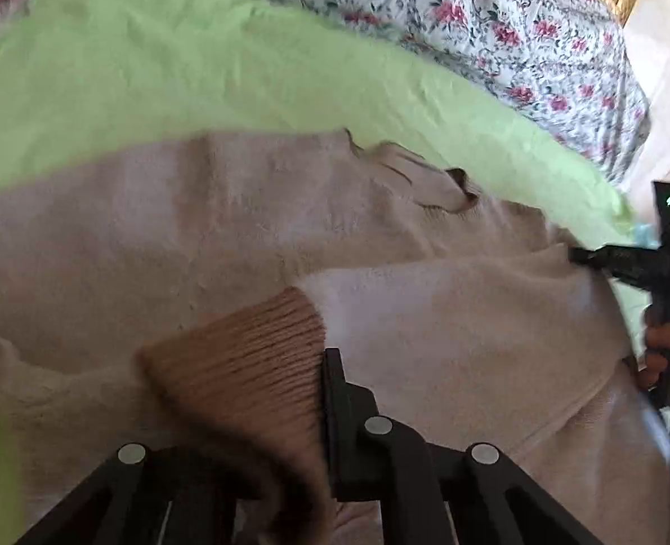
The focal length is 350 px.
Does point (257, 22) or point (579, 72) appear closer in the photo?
point (257, 22)

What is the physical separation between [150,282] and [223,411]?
9.2cm

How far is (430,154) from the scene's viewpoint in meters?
0.350

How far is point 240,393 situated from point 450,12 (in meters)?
0.468

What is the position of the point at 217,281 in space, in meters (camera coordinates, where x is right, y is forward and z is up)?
(-0.055, 0.158, -0.004)

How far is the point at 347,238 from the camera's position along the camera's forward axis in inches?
8.21

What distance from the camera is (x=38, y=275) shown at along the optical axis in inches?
4.63

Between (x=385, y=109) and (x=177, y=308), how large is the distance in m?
0.302

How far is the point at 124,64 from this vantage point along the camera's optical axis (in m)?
0.225

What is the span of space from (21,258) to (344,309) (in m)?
0.166

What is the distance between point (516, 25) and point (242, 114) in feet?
1.418

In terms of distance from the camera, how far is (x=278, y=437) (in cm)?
7.6

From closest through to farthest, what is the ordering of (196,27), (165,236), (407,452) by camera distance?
(407,452) < (165,236) < (196,27)

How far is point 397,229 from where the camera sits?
0.234 metres

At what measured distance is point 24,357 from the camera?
10.0 cm

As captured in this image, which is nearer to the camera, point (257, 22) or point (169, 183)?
point (169, 183)

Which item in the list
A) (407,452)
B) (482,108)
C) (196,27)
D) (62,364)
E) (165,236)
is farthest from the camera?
(482,108)

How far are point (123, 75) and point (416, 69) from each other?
0.338m

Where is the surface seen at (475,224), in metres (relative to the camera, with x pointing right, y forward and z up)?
(0.123, 0.284, 0.041)

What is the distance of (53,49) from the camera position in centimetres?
18.7

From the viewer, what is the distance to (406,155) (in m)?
0.305

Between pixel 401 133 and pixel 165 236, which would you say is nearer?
pixel 165 236

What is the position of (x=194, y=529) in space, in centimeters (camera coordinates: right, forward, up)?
(-2.5, 4.7, -4.8)
